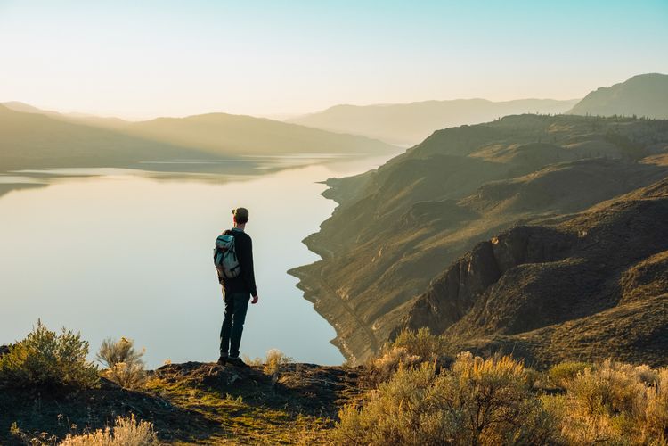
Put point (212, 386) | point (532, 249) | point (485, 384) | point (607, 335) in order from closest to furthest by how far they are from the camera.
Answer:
1. point (485, 384)
2. point (212, 386)
3. point (607, 335)
4. point (532, 249)

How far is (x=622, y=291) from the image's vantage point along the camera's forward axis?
2183 cm

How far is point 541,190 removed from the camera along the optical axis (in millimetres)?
61875

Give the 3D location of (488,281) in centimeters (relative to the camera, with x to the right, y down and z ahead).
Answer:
(880, 332, 3048)

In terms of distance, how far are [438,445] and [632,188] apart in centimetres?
5689

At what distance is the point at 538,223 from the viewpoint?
45.0m

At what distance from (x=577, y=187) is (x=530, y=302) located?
40.1m

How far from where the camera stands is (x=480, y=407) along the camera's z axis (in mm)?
5883

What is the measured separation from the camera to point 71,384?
24.1ft

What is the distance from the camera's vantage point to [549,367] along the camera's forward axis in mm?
16578

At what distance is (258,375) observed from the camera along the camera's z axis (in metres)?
9.77

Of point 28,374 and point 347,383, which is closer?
point 28,374

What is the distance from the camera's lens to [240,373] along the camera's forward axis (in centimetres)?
967

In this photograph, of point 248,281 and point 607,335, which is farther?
point 607,335

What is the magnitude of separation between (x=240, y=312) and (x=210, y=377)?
1.23m

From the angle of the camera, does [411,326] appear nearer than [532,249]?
No

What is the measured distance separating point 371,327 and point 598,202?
25.8 m

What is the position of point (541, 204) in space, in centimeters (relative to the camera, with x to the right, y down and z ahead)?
(2313, -203, 5956)

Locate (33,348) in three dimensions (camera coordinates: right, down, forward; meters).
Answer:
(-4.10, 1.70, 7.30)

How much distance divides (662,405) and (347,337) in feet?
168

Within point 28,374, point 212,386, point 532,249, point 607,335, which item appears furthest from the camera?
point 532,249

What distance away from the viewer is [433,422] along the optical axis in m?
5.49

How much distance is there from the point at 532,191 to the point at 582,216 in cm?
3347
